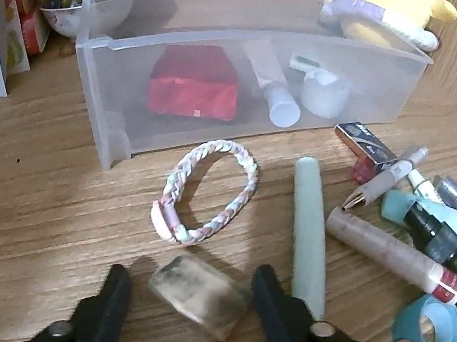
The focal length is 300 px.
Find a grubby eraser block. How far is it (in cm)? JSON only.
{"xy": [200, 303], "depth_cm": 11.4}
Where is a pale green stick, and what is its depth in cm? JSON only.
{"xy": [308, 234], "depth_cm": 13.0}
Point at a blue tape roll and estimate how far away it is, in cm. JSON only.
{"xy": [428, 327], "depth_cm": 11.1}
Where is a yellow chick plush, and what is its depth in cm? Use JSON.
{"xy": [385, 2], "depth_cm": 24.0}
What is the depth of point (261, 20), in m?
0.27
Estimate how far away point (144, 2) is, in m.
0.22
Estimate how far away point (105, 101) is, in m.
0.13
